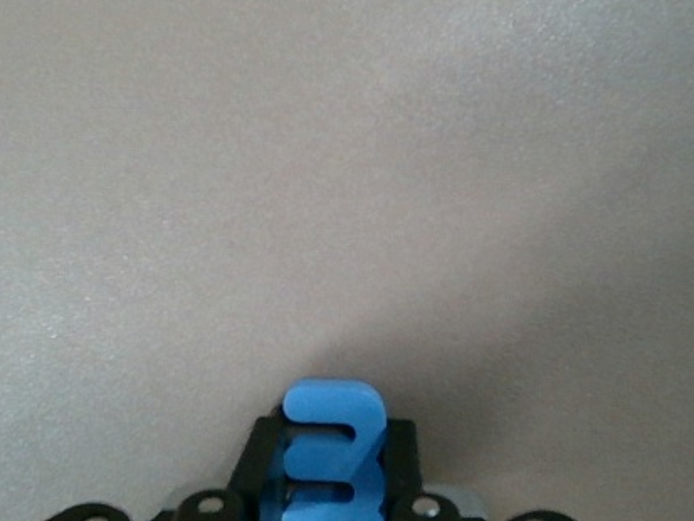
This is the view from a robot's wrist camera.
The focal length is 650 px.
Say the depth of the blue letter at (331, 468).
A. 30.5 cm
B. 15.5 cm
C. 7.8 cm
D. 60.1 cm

B. 15.5 cm

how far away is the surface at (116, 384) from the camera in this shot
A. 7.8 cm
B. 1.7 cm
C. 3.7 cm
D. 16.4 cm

D. 16.4 cm

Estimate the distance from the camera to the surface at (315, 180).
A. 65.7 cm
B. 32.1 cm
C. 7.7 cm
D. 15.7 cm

D. 15.7 cm

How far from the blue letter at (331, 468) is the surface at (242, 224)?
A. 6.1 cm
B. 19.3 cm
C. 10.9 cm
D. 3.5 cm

A. 6.1 cm

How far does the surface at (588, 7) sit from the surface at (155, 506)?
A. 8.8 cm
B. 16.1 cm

B. 16.1 cm

